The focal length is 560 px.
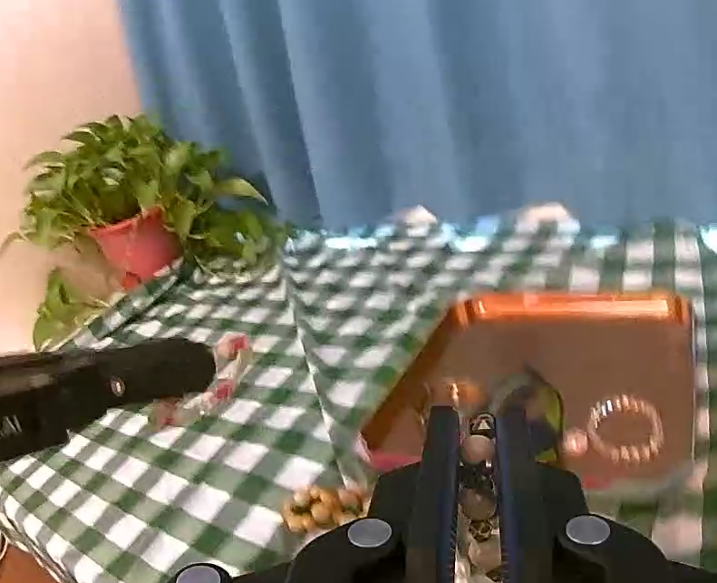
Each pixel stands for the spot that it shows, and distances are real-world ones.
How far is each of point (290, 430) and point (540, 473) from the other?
0.401 metres

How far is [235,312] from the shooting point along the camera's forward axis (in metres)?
0.748

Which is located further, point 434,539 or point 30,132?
point 30,132

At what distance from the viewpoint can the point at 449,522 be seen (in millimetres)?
84

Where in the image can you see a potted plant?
[140,208]

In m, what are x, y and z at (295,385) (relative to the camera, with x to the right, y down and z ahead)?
(-0.064, 0.093, 0.548)

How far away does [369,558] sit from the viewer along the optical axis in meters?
0.079

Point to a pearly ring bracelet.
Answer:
[625, 432]

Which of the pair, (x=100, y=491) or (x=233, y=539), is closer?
(x=233, y=539)

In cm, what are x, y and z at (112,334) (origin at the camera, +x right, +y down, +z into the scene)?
(-37.8, 6.4, 79.0)

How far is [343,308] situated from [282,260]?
0.227m

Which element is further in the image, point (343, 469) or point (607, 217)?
point (607, 217)

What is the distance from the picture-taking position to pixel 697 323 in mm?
448

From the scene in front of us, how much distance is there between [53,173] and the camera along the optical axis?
2.585ft

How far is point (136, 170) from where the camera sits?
0.792 m

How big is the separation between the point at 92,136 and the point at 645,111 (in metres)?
0.826

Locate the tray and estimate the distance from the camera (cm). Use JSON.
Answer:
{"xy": [571, 339], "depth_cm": 49.0}

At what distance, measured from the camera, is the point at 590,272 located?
0.586 metres

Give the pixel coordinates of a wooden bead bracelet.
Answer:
(322,507)

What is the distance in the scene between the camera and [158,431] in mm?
535

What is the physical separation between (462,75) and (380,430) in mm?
473
